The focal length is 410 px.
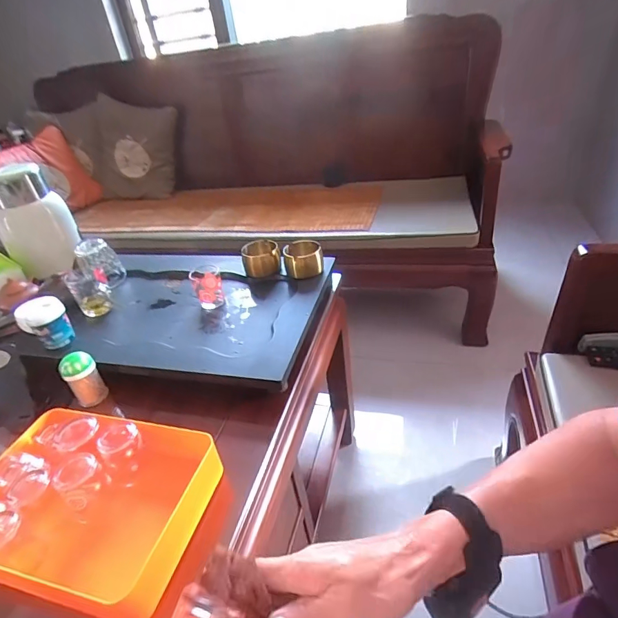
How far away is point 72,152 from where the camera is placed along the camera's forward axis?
1.895 m

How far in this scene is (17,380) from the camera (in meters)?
0.606

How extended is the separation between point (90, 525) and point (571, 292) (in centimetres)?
80.8

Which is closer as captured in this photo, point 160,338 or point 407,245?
point 160,338

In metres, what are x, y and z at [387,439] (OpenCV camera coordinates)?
(0.311, 0.517, 1.629)

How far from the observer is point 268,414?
65.0cm

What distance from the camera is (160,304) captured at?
80.9 centimetres

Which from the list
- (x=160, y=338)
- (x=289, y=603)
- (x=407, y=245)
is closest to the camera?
(x=289, y=603)

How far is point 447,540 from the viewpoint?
12.10 inches

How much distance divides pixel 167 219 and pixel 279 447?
123.5 cm

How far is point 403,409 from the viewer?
5.107 ft

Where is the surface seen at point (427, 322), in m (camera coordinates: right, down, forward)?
(0.432, 0.049, 1.495)

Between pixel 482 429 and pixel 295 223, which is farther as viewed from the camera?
pixel 295 223

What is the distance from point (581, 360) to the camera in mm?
747

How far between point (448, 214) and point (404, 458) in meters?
0.808

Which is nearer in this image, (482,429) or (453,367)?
(482,429)

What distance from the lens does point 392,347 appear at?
4.795 ft

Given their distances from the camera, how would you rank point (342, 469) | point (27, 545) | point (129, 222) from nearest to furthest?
point (27, 545), point (342, 469), point (129, 222)

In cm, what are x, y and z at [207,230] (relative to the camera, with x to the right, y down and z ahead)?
(-37.0, -28.7, 149.0)

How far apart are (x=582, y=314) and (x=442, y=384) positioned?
28.63 inches

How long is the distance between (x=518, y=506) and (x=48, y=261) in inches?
39.72

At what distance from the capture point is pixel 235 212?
5.133 feet

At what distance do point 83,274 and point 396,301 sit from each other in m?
1.028
